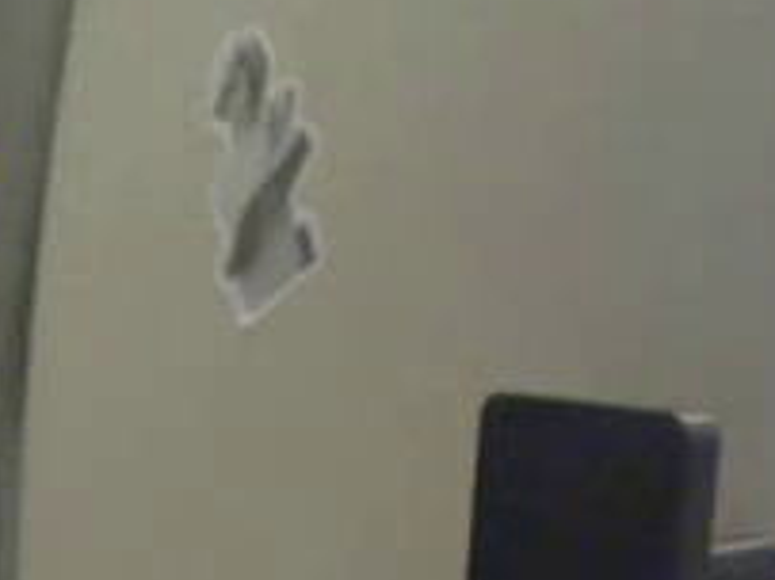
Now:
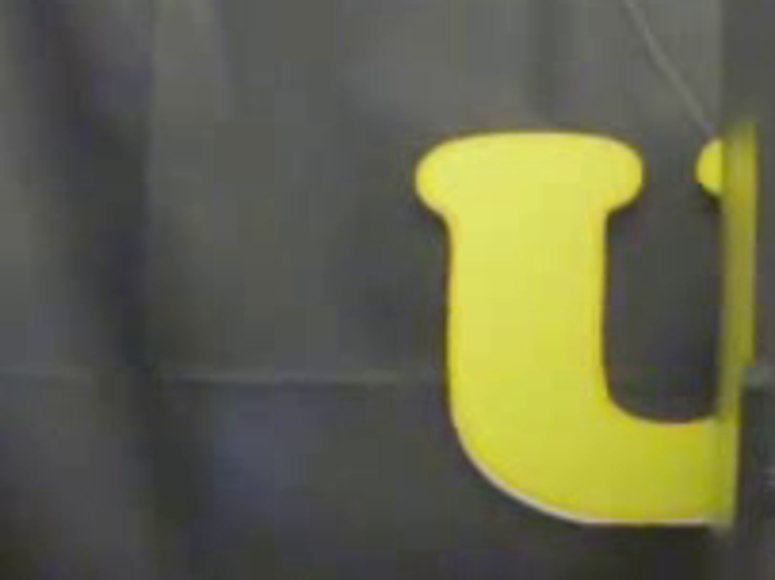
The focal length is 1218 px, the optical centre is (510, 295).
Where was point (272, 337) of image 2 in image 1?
out of view
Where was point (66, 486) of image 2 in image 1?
out of view
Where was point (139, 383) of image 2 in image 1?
out of view
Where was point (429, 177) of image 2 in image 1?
out of view
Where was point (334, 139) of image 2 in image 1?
out of view
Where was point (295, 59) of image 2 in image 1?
out of view
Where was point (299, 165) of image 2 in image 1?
out of view
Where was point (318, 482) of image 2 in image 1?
out of view
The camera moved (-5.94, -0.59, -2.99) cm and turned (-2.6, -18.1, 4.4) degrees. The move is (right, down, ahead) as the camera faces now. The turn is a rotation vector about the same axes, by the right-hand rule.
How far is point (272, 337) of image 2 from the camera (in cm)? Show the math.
Same point in image 1: out of view, so can't triangulate
Depth ≈ 43.1 cm
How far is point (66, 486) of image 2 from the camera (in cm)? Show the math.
Same point in image 1: out of view, so can't triangulate
Depth ≈ 43.7 cm
